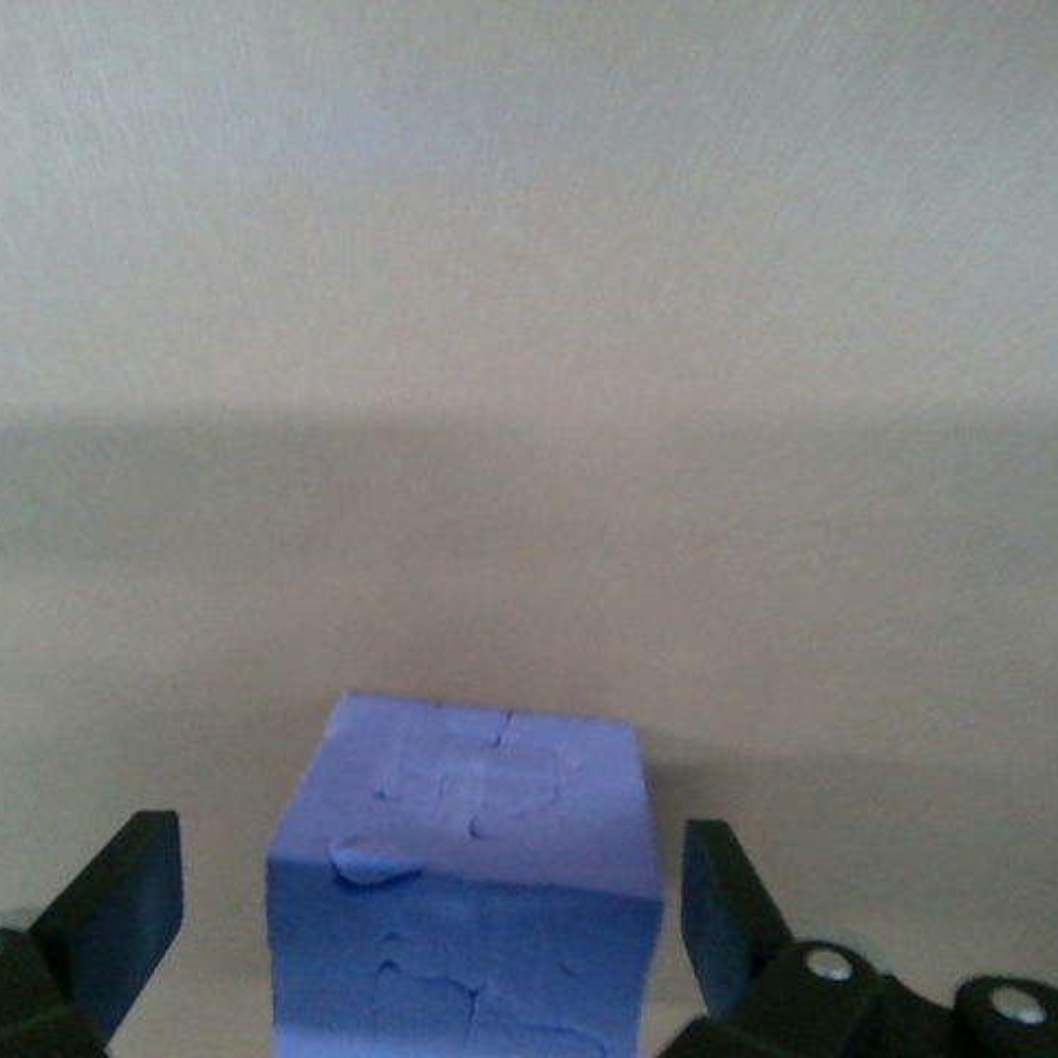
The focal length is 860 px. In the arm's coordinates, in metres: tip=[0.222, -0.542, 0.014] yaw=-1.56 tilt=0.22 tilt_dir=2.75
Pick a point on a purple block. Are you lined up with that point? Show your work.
Purple block: pixel (463, 880)
Spot straight below the gripper: (433, 861)
Error right in the picture ≈ 0.010 m
Error up in the picture ≈ 0.022 m, ignoring height (the point only appears below the landing spot because of the viewpoint)
Picture right, in the arm's axes = (cos(yaw), sin(yaw)) = (cos(-1.56), sin(-1.56)) = (0.011, -1.000)
Picture up, in the arm's axes = (-sin(yaw), cos(yaw)) = (1.000, 0.011)
Move = error right × picture right + error up × picture up = 0.010 × (0.011, -1.000) + 0.022 × (1.000, 0.011) = (0.022, -0.010) m
Goal = tip + move = (0.222, -0.542) + (0.022, -0.010) = (0.244, -0.552) m
Length of the move = √(0.022² + (-0.010)²) = 0.024 m
Lined up (within 0.02 m)? 0.024 ≥ 0.02, so no
